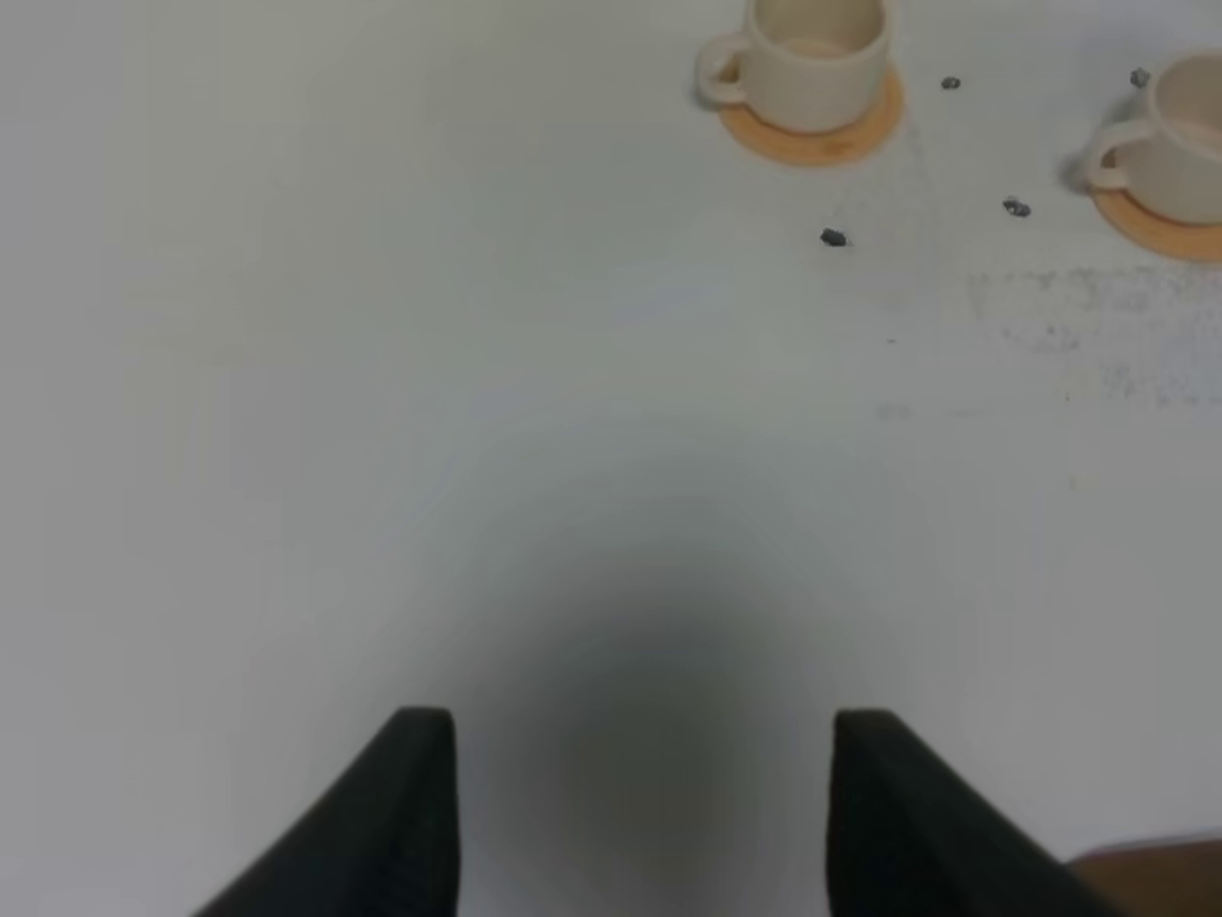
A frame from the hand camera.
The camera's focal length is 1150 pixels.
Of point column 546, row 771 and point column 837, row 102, point column 546, row 771 is lower.
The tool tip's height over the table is 21 cm.
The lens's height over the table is 33 cm.
